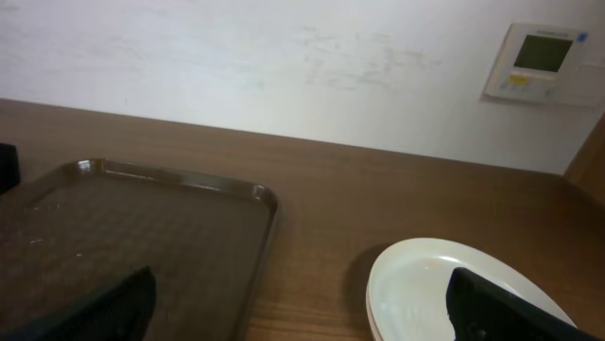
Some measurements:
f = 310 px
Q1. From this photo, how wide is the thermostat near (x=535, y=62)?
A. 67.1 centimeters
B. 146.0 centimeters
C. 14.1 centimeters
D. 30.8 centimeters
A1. C

